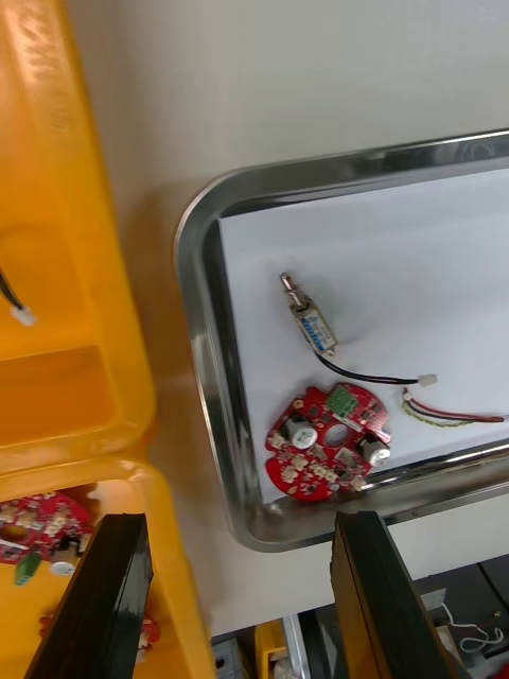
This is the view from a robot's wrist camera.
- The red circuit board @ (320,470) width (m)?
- 0.091 m
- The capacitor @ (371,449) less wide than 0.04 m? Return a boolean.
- True
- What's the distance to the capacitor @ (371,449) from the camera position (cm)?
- 27.7 cm
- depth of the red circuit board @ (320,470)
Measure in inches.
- 11.0 in
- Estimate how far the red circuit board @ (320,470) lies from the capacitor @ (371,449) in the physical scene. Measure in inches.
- 1.4 in
